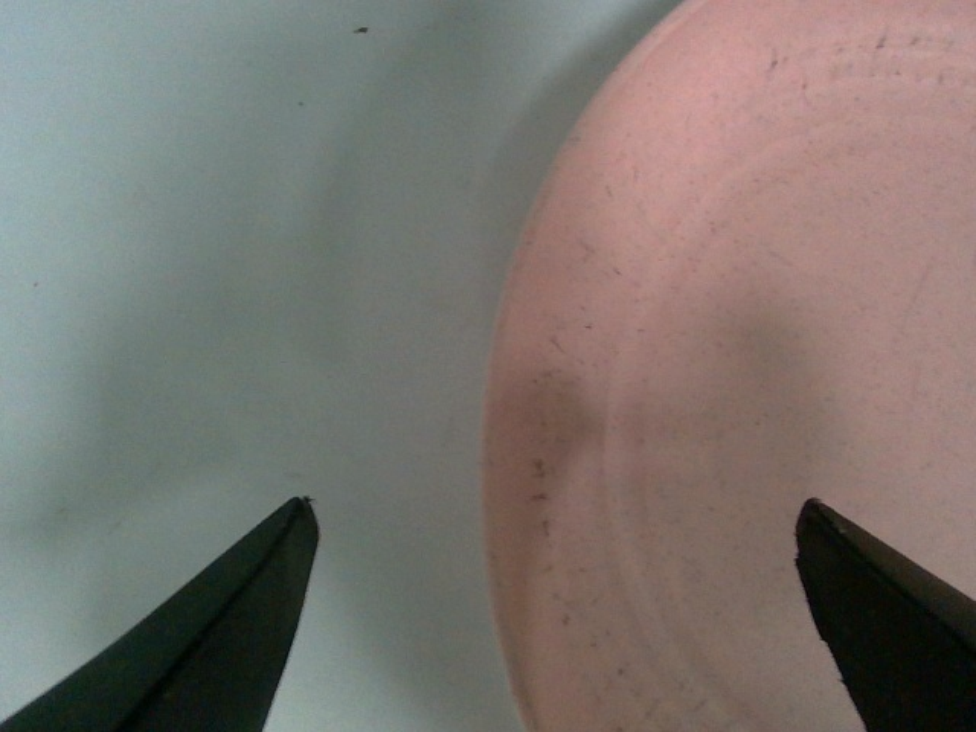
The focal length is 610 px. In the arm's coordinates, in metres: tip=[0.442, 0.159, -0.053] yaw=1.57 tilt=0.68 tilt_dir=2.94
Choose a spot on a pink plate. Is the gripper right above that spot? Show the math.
Pink plate: pixel (737, 336)
Going straight down, the gripper lands at: (519, 496)
Offset right in the image ≈ 0.052 m
Offset up in the image ≈ 0.036 m
Image right, in the arm's axes = (cos(yaw), sin(yaw)) = (cos(1.57), sin(1.57)) = (0.001, 1.000)
Image up, in the arm's axes = (-sin(yaw), cos(yaw)) = (-1.000, 0.001)
Move = offset right × image right + offset up × image up = 0.052 × (0.001, 1.000) + 0.036 × (-1.000, 0.001) = (-0.036, 0.052) m
Goal = tip + move = (0.442, 0.159) + (-0.036, 0.052) = (0.406, 0.211) m
Length of the move = √((-0.036)² + 0.052²) = 0.063 m
Lined up (within 0.02 m)? 0.063 ≥ 0.02, so no
